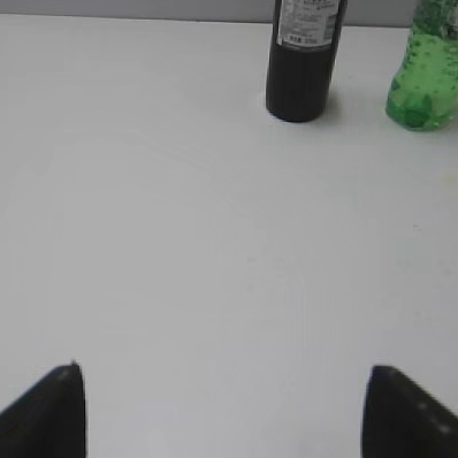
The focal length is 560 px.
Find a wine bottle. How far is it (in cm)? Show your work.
Position in the image: (303, 56)
Edges: (269, 55), (334, 61)
Span in pixels = √((334 - 269)² + (61 - 55)²) = 65 px
True span ≈ 5.6 cm
Distance = focal length × true span / span in pixels = 560 × 5.6 / 65 = 48.2 cm
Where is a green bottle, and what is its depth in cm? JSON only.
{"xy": [435, 61], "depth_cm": 48.2}
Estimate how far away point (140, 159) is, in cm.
49.6
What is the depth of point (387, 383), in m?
0.108
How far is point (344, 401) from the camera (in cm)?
35.9
